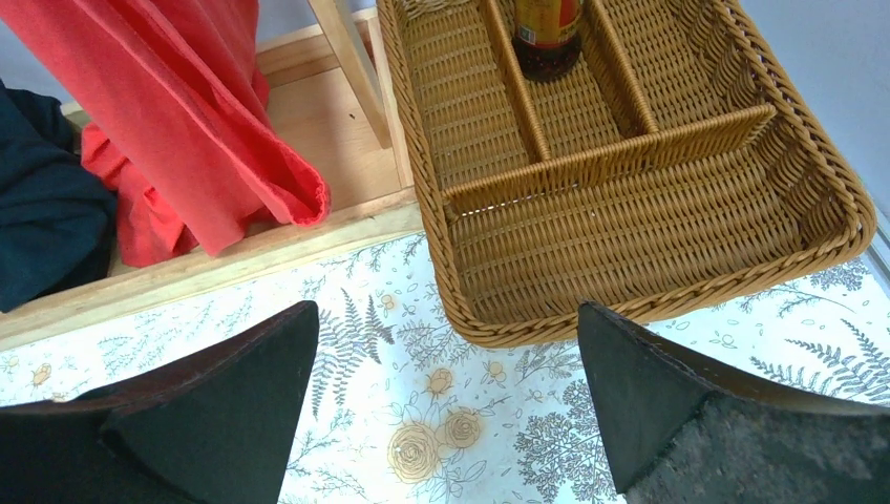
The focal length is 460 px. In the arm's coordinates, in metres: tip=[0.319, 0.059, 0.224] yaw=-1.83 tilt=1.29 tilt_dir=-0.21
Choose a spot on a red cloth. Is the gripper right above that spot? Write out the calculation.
Red cloth: pixel (149, 58)
Where the gripper would land: (496, 390)
Error right in the picture ≈ -0.108 m
Error up in the picture ≈ 0.094 m
Picture right, in the arm's axes = (cos(yaw), sin(yaw)) = (cos(-1.83), sin(-1.83)) = (-0.256, -0.967)
Picture up, in the arm's axes = (-sin(yaw), cos(yaw)) = (0.967, -0.256)
Move = error right × picture right + error up × picture up = -0.108 × (-0.256, -0.967) + 0.094 × (0.967, -0.256) = (0.119, 0.080) m
Goal = tip + move = (0.319, 0.059) + (0.119, 0.080) = (0.438, 0.139) m
Distance to move = √(0.119² + 0.080²) = 0.143 m
Lined up (within 0.02 m)? 0.143 ≥ 0.02, so no
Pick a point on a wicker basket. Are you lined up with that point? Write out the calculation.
Wicker basket: pixel (640, 186)
Where the gripper would land: (496, 390)
Error right in the picture ≈ 0.129 m
Error up in the picture ≈ 0.165 m
Picture right, in the arm's axes = (cos(yaw), sin(yaw)) = (cos(-1.83), sin(-1.83)) = (-0.256, -0.967)
Picture up, in the arm's axes = (-sin(yaw), cos(yaw)) = (0.967, -0.256)
Move = error right × picture right + error up × picture up = 0.129 × (-0.256, -0.967) + 0.165 × (0.967, -0.256) = (0.127, -0.167) m
Goal = tip + move = (0.319, 0.059) + (0.127, -0.167) = (0.446, -0.108) m
Distance to move = √(0.127² + (-0.167)²) = 0.210 m
Lined up (within 0.02 m)? 0.210 ≥ 0.02, so no
